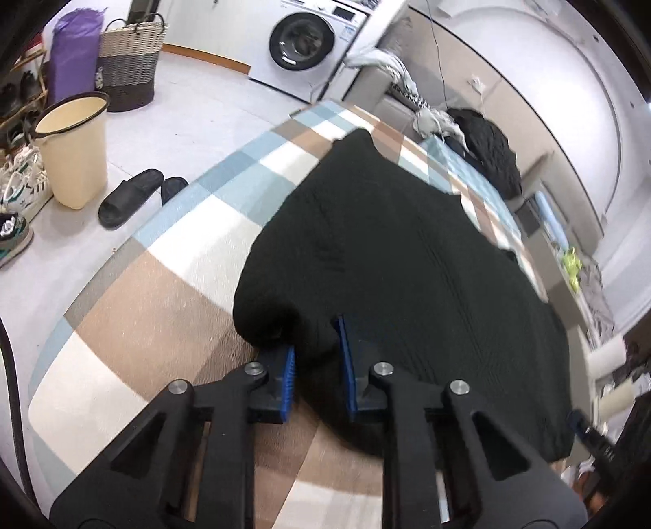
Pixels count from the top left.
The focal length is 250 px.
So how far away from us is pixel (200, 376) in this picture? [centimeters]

11.4 centimeters, roughly.

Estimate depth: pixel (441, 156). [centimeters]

Roughly 119.2 centimeters.

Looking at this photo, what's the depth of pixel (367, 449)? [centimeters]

It's 11.4 centimeters away.

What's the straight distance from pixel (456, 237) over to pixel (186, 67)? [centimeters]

Close to 253.0 centimeters.

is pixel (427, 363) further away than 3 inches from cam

Yes.

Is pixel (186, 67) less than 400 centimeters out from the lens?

Yes.

